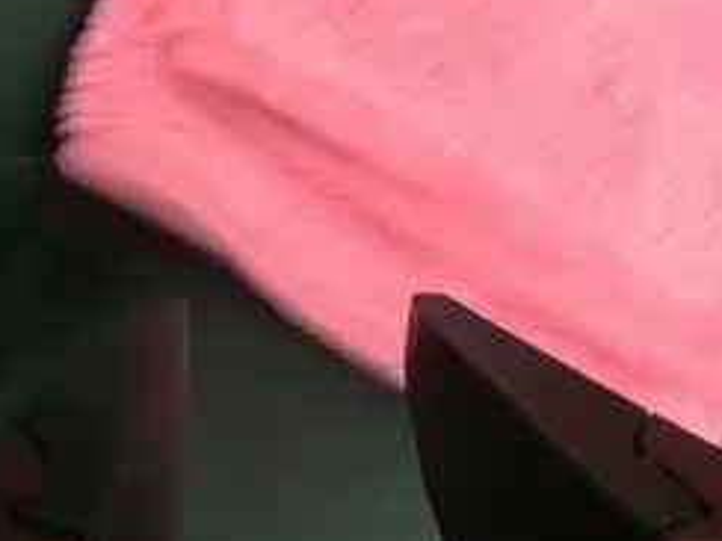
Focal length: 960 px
**Question:** How far does the camera sit from the spot at pixel column 457, row 507?
1: 185 mm
2: 49 mm
3: 95 mm
4: 25 mm
**Answer:** 3: 95 mm

**Question:** So which is further, the spot at pixel column 190, row 1 or the spot at pixel column 146, row 332?
1: the spot at pixel column 146, row 332
2: the spot at pixel column 190, row 1
**Answer:** 2: the spot at pixel column 190, row 1

**Question:** Estimate how far from the lens the spot at pixel column 78, row 84 is.
1: 85 mm
2: 132 mm
3: 35 mm
4: 54 mm
**Answer:** 2: 132 mm

**Question:** Need depth of the spot at pixel column 646, row 66 from the camera.
1: 765 mm
2: 372 mm
3: 181 mm
**Answer:** 3: 181 mm

**Question:** Tell me the distance from the viewpoint to the spot at pixel column 149, row 131.
1: 35 mm
2: 69 mm
3: 18 mm
4: 137 mm
**Answer:** 4: 137 mm

**Question:** I want to know how far the spot at pixel column 433, row 311 is from the camera.
1: 818 mm
2: 412 mm
3: 207 mm
4: 104 mm
**Answer:** 4: 104 mm

